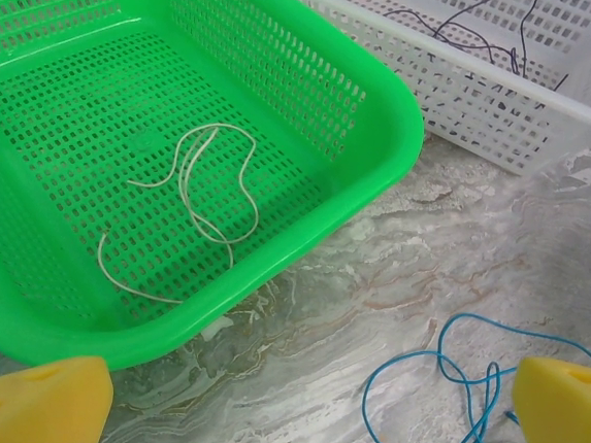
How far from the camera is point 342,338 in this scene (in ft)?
0.889

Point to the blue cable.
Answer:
(364,401)

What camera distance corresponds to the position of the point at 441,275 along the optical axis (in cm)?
30.2

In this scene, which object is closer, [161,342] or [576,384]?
[576,384]

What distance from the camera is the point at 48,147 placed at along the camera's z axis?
334mm

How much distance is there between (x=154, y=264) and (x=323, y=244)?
0.402 ft

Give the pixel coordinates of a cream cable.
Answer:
[215,127]

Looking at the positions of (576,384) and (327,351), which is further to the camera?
(327,351)

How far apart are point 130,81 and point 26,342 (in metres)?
0.280

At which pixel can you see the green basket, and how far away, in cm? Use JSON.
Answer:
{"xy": [403, 136], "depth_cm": 24.2}

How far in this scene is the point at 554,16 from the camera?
427mm

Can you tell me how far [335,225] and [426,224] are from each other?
14.6 centimetres

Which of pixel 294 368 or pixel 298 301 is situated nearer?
pixel 294 368

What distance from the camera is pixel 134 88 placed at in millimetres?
371

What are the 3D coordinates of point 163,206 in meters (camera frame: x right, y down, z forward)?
(-0.100, -0.011, 0.311)

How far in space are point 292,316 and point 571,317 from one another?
20.8 centimetres

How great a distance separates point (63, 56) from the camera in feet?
1.271

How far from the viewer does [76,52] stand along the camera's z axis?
392mm

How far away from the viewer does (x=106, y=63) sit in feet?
1.263

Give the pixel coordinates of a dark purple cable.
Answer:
(487,0)

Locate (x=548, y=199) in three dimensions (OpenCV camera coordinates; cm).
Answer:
(22.3, -2.0, 35.0)
